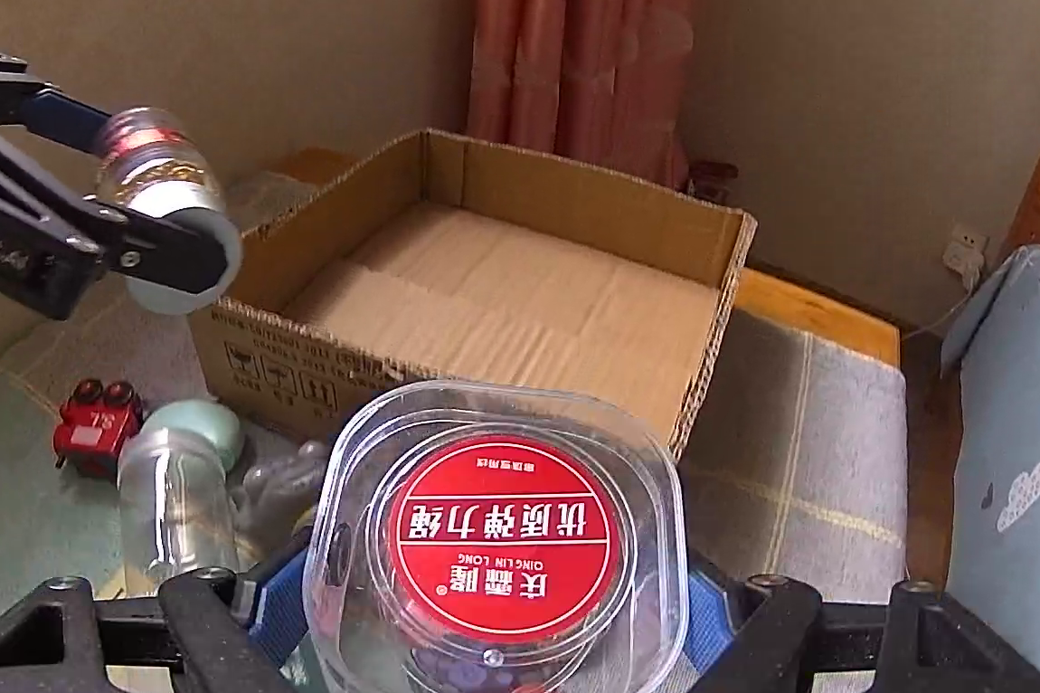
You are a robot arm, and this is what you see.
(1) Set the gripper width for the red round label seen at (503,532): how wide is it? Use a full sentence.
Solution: The red round label seen at (503,532) has a width of 0.041 m.
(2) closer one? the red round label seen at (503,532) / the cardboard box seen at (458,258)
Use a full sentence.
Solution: From the camera's viewpoint, the closer of the red round label seen at (503,532) and the cardboard box seen at (458,258) is the red round label.
